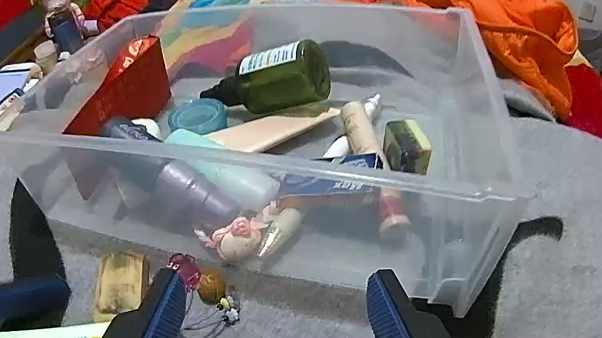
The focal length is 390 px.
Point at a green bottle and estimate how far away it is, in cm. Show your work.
Position in the image: (281, 77)
Opposite edges: (257, 51), (271, 111)
Size in the image = sqrt((271 - 257)^2 + (111 - 51)^2) = 62 px
True size ≈ 4.1 cm
Distance from the camera = focal length * true size / size in the image = 390 * 4.1 / 62 = 25.8 cm
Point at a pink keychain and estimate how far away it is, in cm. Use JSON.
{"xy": [193, 272], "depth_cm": 17.9}
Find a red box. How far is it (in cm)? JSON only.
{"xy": [123, 92], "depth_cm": 24.8}
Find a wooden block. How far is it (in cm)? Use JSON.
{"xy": [120, 282], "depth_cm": 17.0}
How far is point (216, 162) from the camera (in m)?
0.130
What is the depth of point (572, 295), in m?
0.138
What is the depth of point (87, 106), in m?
0.215
